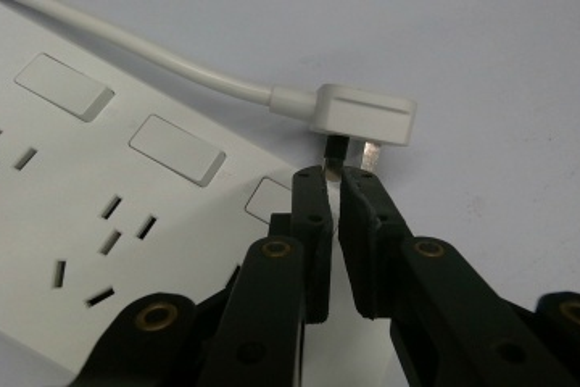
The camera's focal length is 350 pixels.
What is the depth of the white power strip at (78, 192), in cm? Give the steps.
Actual span ≈ 8.5 cm
Edges: (1, 331), (140, 82)
Apparent span = √((140 − 1)² + (331 − 82)²) = 285 px
Depth = focal length × actual span ÷ apparent span = 350 × 8.5 ÷ 285 = 10.4 cm
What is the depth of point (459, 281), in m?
0.064
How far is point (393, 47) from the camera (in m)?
0.172
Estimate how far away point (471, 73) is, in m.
0.174
